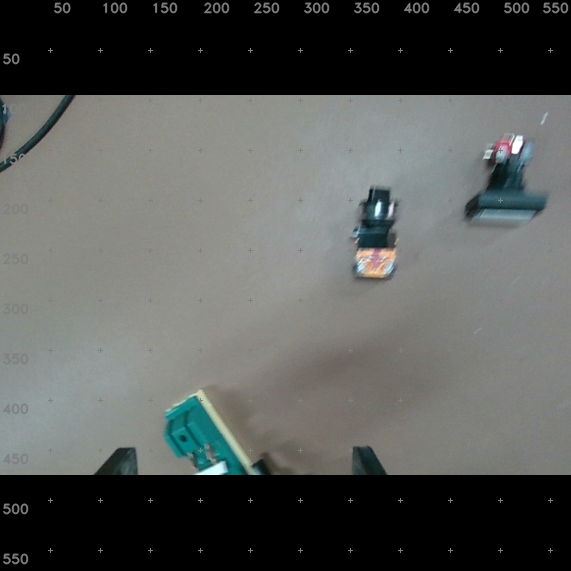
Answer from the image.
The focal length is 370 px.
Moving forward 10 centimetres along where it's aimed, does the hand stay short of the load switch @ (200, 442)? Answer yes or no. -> yes
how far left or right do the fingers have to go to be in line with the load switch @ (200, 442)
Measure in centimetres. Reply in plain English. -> Seen from the wrist camera, the load switch @ (200, 442) is offset from the fingertips by 6 centimetres to the left.
